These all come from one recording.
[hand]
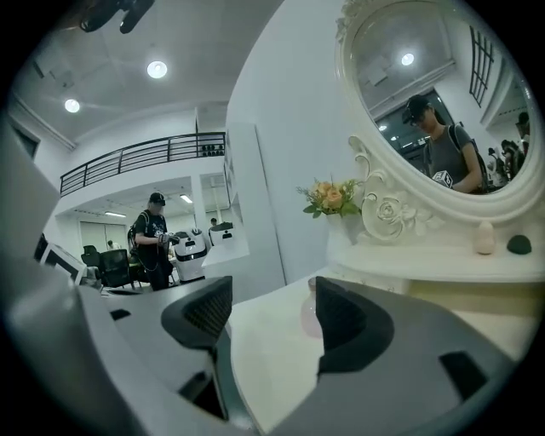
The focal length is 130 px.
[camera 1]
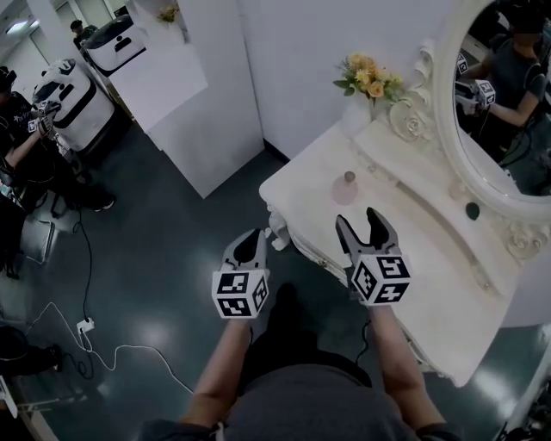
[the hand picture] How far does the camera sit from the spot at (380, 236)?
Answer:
11.0 inches.
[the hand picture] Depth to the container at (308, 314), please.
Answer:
7.7 inches.
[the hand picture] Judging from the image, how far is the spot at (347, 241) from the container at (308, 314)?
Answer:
10.2 inches.
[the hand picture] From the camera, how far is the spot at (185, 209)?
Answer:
158.4 inches.
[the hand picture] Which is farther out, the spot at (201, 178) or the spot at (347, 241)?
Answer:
The spot at (201, 178).
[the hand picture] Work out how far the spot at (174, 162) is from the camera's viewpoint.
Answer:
103.0 inches.
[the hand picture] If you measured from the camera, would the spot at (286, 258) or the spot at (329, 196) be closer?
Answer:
The spot at (329, 196).
